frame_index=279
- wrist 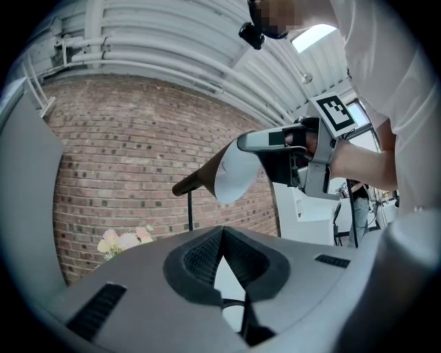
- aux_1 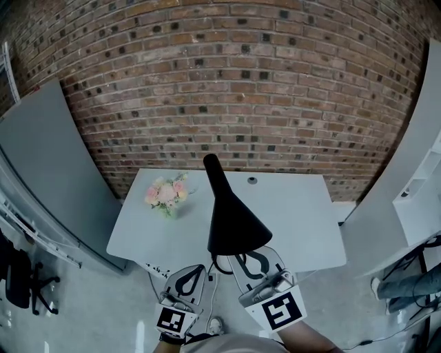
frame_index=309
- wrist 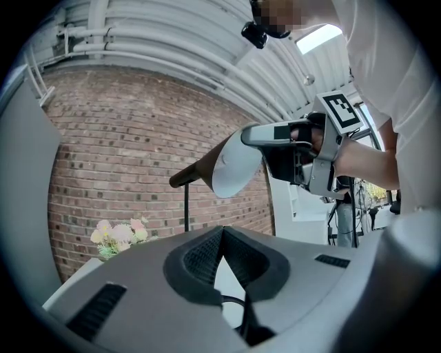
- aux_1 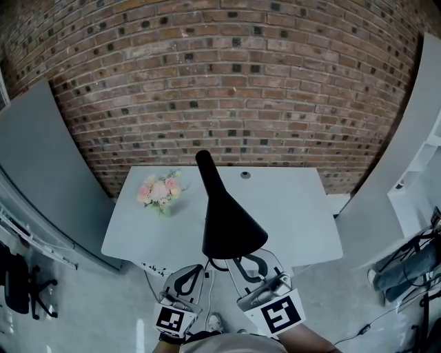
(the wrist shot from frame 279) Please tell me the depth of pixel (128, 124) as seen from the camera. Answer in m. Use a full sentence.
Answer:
The estimated depth of pixel (128, 124) from the camera is 0.642 m.
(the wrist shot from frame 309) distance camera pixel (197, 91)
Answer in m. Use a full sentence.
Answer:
Pixel (197, 91) is at a depth of 1.135 m.
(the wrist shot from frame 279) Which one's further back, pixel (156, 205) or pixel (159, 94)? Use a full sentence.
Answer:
Seen from the camera, of pixel (156, 205) and pixel (159, 94) the further one is pixel (159, 94).
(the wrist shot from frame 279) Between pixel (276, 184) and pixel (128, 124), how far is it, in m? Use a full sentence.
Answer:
The distance from pixel (128, 124) to pixel (276, 184) is 1.727 m.
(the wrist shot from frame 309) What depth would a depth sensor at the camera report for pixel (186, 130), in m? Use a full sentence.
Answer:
The image puts pixel (186, 130) at a depth of 0.904 m.
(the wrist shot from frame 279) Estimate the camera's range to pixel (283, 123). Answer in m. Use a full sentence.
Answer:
The range from the camera to pixel (283, 123) is 1.999 m.
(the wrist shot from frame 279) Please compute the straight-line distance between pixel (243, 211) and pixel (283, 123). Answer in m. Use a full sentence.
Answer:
Measured in 3D, the distance from pixel (243, 211) to pixel (283, 123) is 2.172 m.
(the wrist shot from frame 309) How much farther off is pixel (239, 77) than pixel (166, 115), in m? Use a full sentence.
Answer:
From the camera, pixel (239, 77) is more distant than pixel (166, 115) by 0.294 m.
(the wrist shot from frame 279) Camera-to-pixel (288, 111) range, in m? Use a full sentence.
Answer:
The distance between the camera and pixel (288, 111) comes out to 2.191 m.
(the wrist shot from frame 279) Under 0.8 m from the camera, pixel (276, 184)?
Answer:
no
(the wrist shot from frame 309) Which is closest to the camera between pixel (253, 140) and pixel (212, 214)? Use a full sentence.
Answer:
Between pixel (253, 140) and pixel (212, 214), the one that comes first in depth is pixel (253, 140).
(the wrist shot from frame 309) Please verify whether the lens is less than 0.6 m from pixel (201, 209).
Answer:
no
